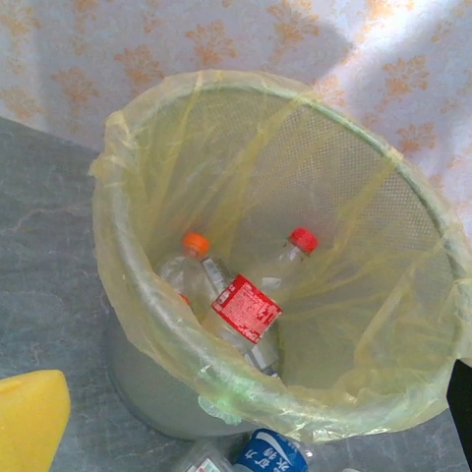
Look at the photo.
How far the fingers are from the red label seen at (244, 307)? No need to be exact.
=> 29 cm
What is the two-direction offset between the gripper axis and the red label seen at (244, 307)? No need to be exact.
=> left 1 cm, down 16 cm
